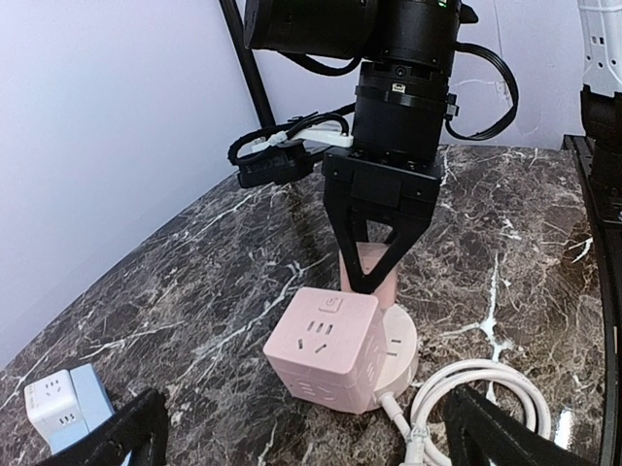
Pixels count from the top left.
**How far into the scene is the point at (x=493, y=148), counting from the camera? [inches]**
20.7 inches.

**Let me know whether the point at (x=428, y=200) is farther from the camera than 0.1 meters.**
Yes.

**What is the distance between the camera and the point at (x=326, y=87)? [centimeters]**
74.2 centimeters.

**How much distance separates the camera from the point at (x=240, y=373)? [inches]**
11.4 inches.

